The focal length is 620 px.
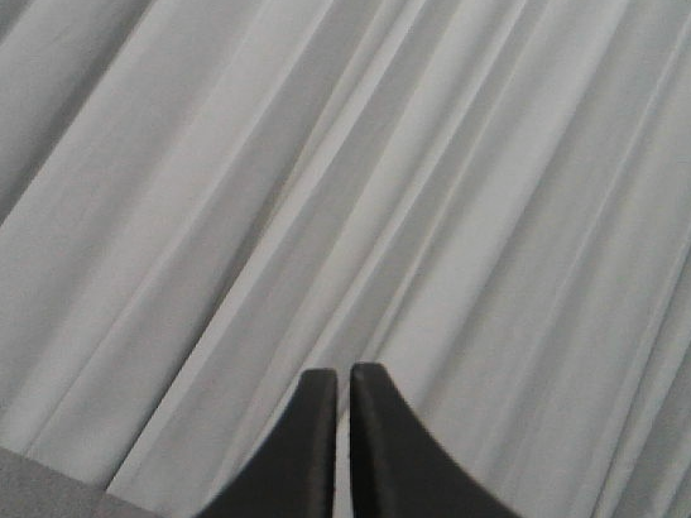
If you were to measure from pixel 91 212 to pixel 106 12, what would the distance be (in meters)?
0.242

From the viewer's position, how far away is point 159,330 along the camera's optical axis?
31.59 inches

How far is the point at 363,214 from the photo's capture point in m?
0.873

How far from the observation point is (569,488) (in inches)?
39.56

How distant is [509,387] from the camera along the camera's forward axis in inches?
38.29

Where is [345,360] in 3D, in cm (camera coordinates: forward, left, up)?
(89.1, 0.0, -14.6)

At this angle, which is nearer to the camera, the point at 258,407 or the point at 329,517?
the point at 329,517

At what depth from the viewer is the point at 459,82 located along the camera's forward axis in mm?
876

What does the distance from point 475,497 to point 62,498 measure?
76.8 cm

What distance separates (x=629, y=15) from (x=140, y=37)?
672 mm

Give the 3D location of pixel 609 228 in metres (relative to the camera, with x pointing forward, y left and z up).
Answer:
(0.953, -0.399, 0.047)

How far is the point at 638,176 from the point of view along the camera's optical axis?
0.933m

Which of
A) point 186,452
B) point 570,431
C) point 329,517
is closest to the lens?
point 329,517

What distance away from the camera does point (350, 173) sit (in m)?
0.853

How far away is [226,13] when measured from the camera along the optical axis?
0.781m

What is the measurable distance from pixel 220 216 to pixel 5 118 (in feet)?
0.887

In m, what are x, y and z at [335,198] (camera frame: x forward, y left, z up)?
(0.853, 0.014, 0.082)

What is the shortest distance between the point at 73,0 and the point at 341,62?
1.095 ft

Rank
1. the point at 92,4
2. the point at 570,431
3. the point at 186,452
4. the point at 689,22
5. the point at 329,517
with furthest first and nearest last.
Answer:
the point at 570,431
the point at 689,22
the point at 186,452
the point at 92,4
the point at 329,517

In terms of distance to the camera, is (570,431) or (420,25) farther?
(570,431)

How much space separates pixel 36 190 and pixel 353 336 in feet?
1.476

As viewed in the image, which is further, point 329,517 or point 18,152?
point 18,152

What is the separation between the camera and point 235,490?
77 millimetres
